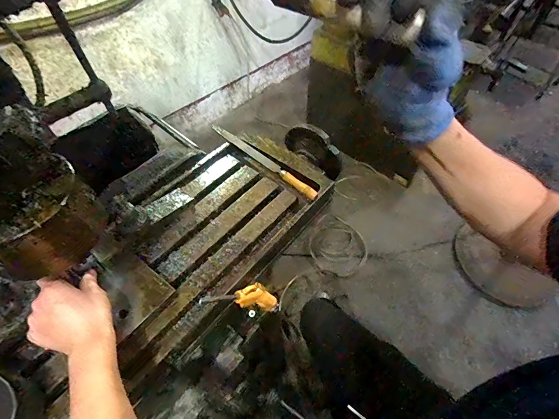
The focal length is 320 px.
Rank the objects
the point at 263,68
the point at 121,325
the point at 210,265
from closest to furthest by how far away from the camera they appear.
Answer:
the point at 121,325
the point at 210,265
the point at 263,68

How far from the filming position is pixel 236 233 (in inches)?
21.05

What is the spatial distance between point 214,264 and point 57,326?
20.1cm

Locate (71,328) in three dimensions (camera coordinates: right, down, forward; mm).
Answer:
(-231, 133, 370)

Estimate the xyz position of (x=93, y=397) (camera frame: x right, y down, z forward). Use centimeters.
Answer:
(-17.3, 17.6, 30.8)

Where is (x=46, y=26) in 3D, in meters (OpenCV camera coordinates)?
(-0.842, -0.662, 1.210)

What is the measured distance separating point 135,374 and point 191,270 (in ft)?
0.660

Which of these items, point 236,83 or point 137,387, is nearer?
point 137,387

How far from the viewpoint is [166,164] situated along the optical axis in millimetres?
612

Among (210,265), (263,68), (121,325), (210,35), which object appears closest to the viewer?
(121,325)

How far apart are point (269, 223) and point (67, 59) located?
4.281 feet

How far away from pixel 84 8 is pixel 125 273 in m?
1.312

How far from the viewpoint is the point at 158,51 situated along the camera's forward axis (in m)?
1.608

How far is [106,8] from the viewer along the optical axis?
4.419 feet

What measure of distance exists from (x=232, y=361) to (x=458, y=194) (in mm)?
482

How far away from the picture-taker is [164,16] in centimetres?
151.9

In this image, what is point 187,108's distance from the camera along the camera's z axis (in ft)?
6.370

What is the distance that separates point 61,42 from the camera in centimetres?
128.0

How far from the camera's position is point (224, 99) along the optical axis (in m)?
2.082

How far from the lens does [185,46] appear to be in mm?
1683

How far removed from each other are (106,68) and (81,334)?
4.792 feet

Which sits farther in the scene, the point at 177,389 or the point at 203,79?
the point at 203,79

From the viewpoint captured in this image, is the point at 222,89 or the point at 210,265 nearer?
the point at 210,265
